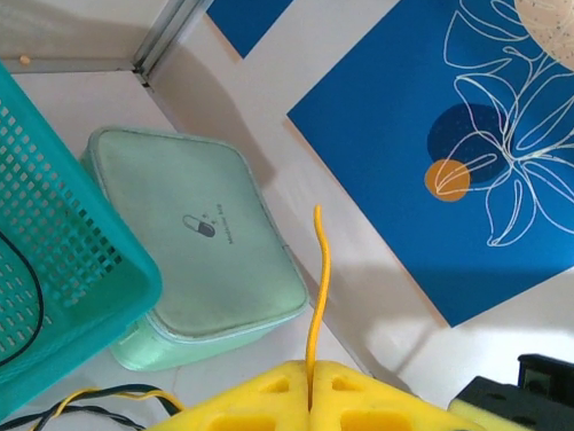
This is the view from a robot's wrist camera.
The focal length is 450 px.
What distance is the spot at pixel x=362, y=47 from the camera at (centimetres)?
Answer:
62.1
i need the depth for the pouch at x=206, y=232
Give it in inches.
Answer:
19.8
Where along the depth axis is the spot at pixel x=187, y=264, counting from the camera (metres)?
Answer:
0.457
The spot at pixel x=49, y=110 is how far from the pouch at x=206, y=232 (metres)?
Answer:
0.263
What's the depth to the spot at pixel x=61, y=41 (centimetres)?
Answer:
62.7
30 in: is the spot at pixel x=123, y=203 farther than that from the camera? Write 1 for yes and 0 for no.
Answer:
0
